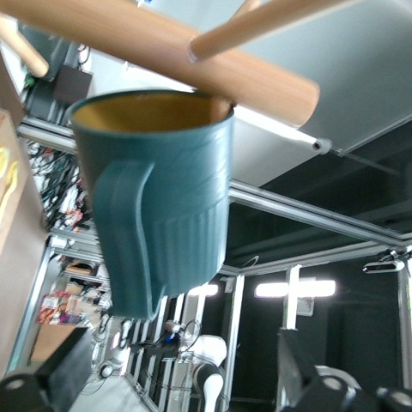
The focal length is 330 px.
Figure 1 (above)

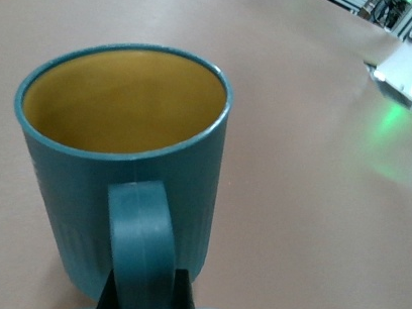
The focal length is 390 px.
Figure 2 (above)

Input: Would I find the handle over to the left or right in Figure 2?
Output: left
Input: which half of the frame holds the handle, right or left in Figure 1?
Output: left
